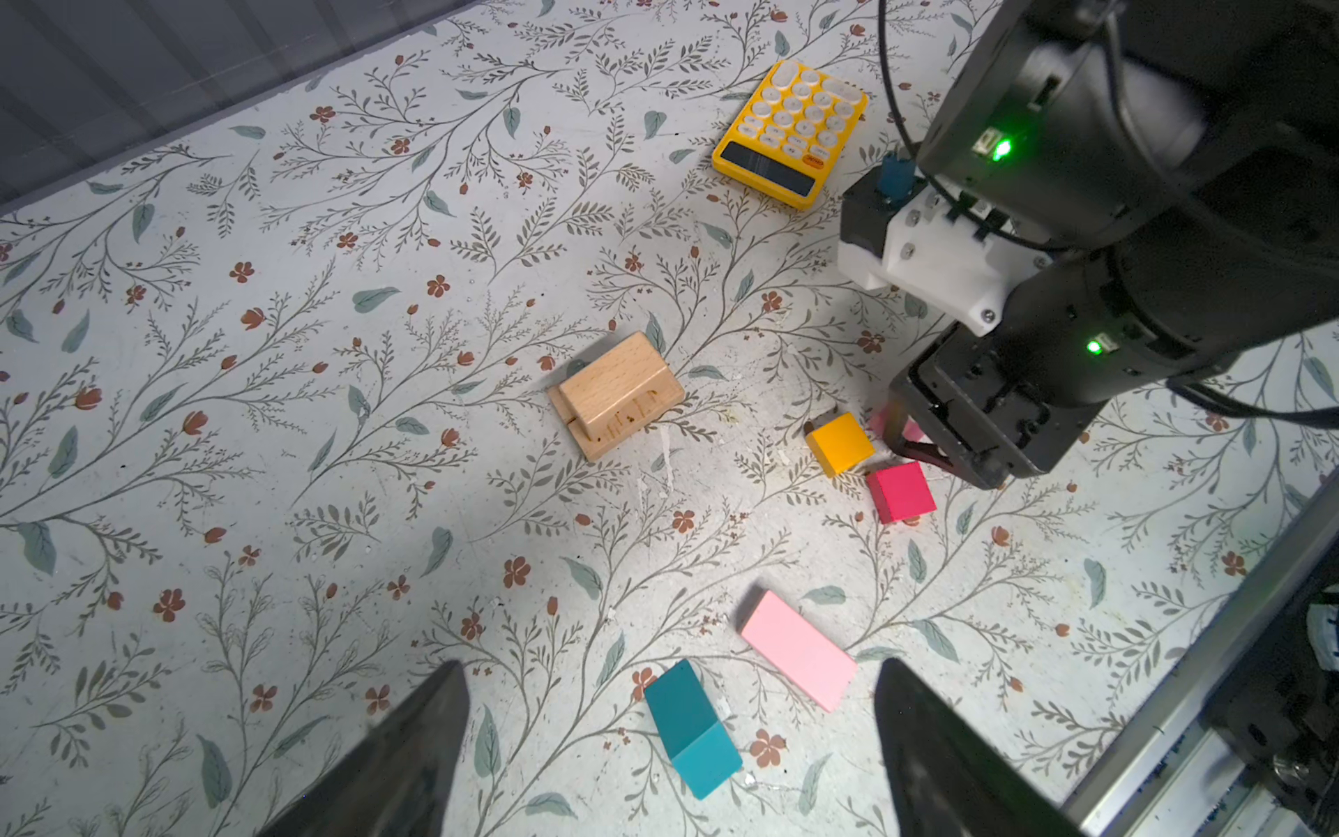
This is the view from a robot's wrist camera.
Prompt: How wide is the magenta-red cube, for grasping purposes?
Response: Probably around 0.034 meters.

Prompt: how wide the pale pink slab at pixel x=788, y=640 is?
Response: 0.029 meters wide.

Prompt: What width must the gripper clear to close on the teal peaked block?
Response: My estimate is 0.030 meters.

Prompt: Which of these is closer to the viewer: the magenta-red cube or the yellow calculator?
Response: The magenta-red cube is closer.

